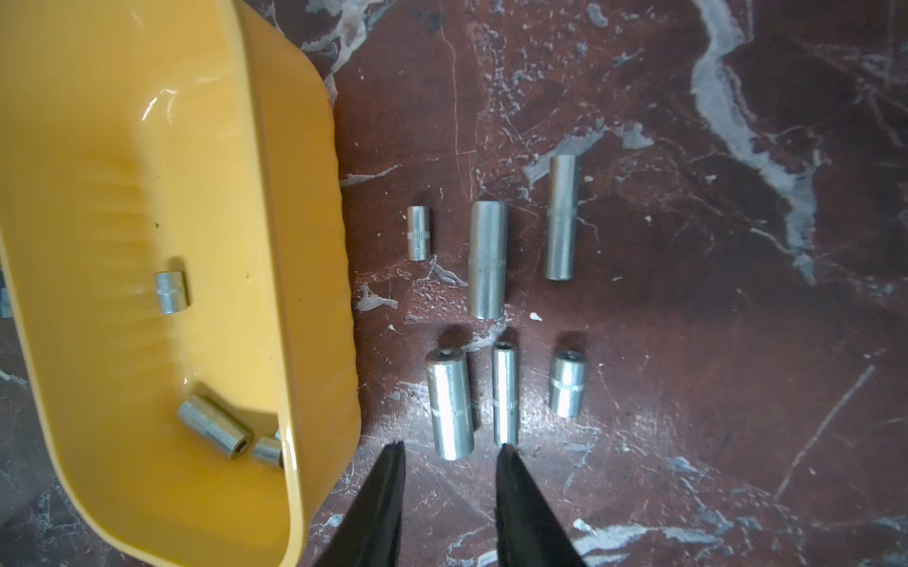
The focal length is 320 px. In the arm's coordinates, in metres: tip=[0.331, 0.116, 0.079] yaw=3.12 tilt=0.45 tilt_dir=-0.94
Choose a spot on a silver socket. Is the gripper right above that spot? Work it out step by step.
Silver socket: at (446, 361)
Spot straight below the gripper: (487, 371)
Error right in the picture ~ -0.016 m
Error up in the picture ~ 0.009 m
Picture right, in the arm's axes = (cos(yaw), sin(yaw)) = (cos(3.12), sin(3.12)) = (-1.000, 0.022)
Picture up, in the arm's axes = (-sin(yaw), cos(yaw)) = (-0.022, -1.000)
Move = error right * picture right + error up * picture up = -0.016 * (-1.000, 0.022) + 0.009 * (-0.022, -1.000) = (0.016, -0.009) m
New position = tip + move = (0.331, 0.116) + (0.016, -0.009) = (0.347, 0.107) m
Distance to move = sqrt(0.016**2 + (-0.009)**2) = 0.018 m
Lined up (within 0.02 m)? 0.018 < 0.02, so yes
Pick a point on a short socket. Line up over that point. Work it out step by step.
Short socket: at (569, 365)
Spot straight below the gripper: (487, 371)
Error right in the picture ~ 0.037 m
Error up in the picture ~ 0.012 m
Picture right, in the arm's axes = (cos(yaw), sin(yaw)) = (cos(3.12), sin(3.12)) = (-1.000, 0.022)
Picture up, in the arm's axes = (-sin(yaw), cos(yaw)) = (-0.022, -1.000)
Move = error right * picture right + error up * picture up = 0.037 * (-1.000, 0.022) + 0.012 * (-0.022, -1.000) = (-0.037, -0.011) m
New position = tip + move = (0.331, 0.116) + (-0.037, -0.011) = (0.294, 0.105) m
Distance to move = sqrt((-0.037)**2 + (-0.011)**2) = 0.039 m
Lined up to begin with (within 0.02 m)? 0.039 >= 0.02, so no
